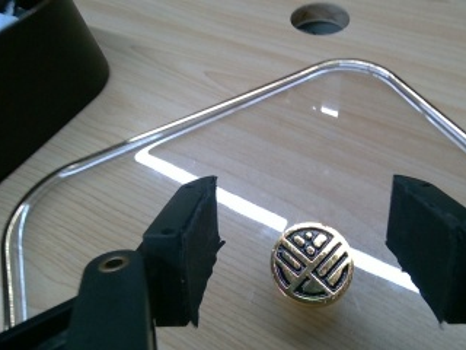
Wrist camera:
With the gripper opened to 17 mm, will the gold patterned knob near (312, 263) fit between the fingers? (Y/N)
N.
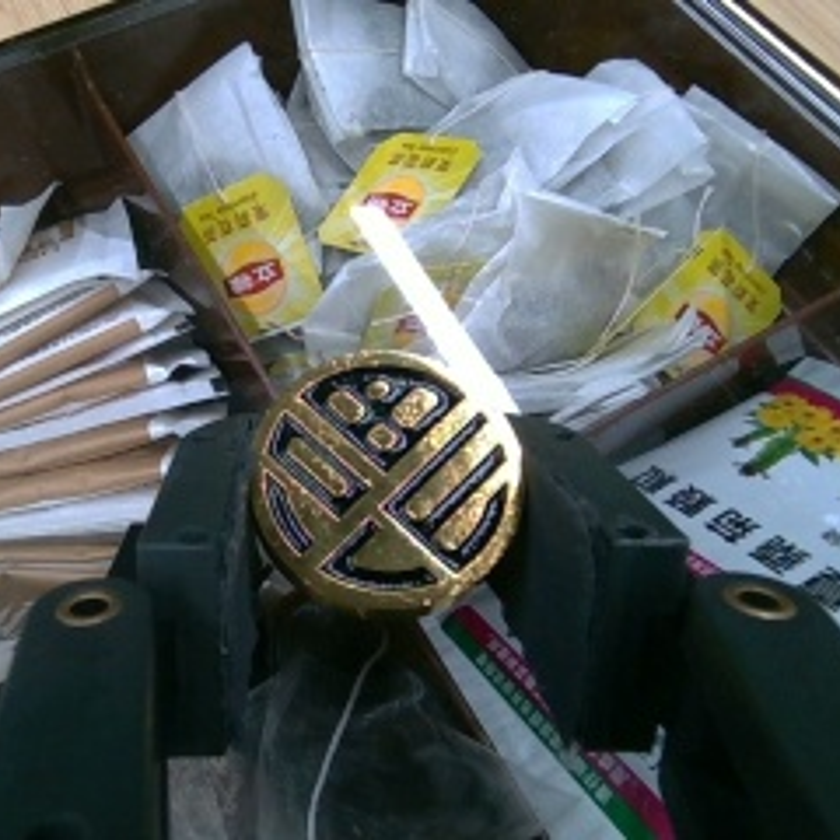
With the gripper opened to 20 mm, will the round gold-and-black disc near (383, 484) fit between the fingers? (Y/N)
N.
